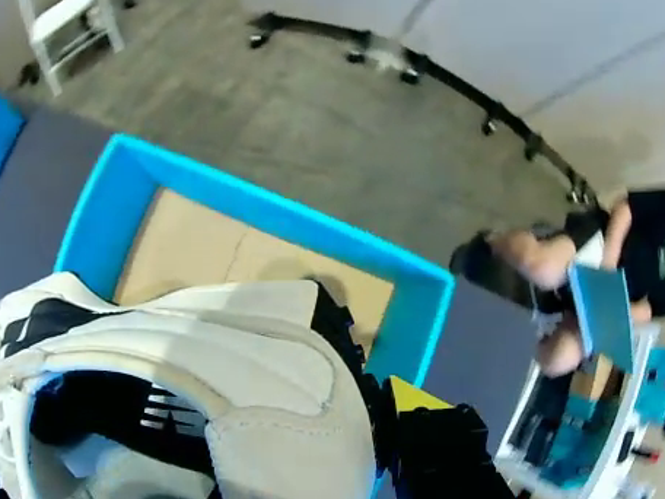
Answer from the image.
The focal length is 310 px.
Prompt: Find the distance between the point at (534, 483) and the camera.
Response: 79.4 centimetres

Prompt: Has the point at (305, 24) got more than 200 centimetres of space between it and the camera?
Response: no

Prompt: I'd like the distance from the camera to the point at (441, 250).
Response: 132.7 centimetres

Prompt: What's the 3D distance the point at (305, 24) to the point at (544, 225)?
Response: 179.5 centimetres

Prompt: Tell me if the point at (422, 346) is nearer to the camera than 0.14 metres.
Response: no

